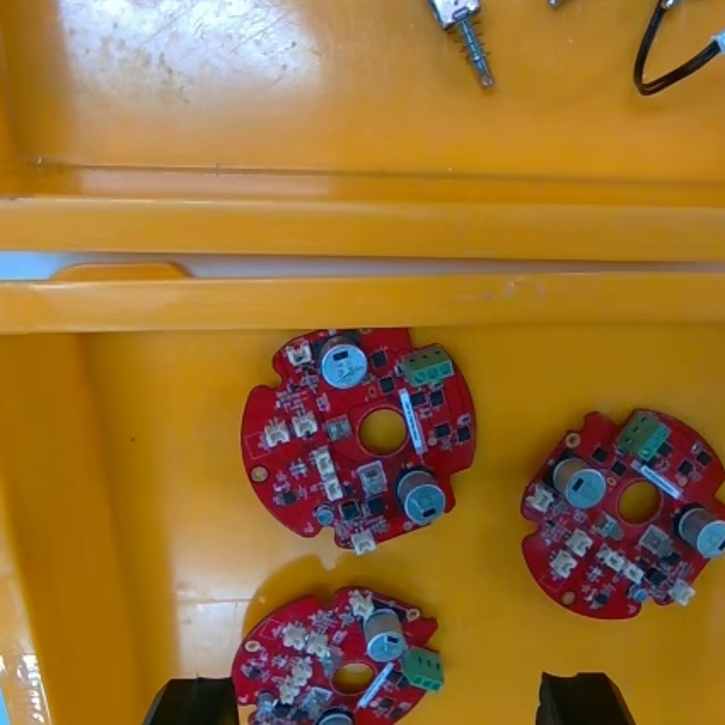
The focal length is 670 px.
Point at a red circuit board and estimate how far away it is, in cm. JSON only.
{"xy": [589, 562], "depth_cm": 27.7}
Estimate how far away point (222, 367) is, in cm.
25.6
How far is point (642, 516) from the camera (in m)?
0.282
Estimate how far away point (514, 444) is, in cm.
27.3
